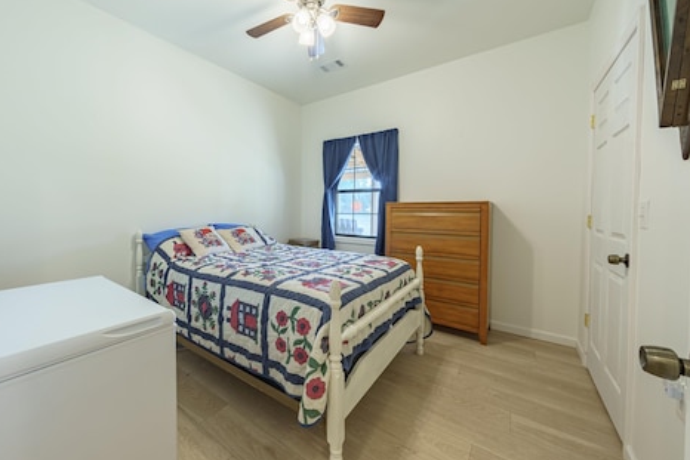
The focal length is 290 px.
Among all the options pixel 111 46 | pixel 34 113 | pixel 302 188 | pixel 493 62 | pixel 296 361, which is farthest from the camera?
pixel 302 188

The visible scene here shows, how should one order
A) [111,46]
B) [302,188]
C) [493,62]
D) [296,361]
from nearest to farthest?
[296,361] → [111,46] → [493,62] → [302,188]

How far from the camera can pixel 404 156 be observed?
3.52 meters

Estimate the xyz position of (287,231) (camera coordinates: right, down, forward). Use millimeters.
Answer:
(-888, 6, 4118)

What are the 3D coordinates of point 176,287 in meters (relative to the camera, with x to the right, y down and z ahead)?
(-1.28, 0.43, 2.02)

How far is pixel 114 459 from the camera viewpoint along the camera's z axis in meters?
0.79

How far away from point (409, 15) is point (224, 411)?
10.3 feet

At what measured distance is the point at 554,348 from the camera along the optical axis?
2.89 meters

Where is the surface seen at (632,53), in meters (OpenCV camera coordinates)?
(1.37, -0.88, 1.65)

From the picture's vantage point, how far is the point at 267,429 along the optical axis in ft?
5.28

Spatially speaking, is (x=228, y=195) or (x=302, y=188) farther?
(x=302, y=188)

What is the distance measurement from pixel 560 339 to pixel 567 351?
0.49 ft

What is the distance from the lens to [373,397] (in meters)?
1.96

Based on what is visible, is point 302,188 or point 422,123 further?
point 302,188

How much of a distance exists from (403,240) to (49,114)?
3162 millimetres

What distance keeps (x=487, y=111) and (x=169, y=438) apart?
11.4ft

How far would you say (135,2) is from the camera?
6.28 ft

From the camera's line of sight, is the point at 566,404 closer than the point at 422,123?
Yes

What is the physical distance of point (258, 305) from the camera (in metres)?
1.58

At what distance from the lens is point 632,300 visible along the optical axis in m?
1.65

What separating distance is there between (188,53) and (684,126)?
340 cm

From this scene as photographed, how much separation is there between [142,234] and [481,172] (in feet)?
10.8

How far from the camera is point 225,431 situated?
1561mm
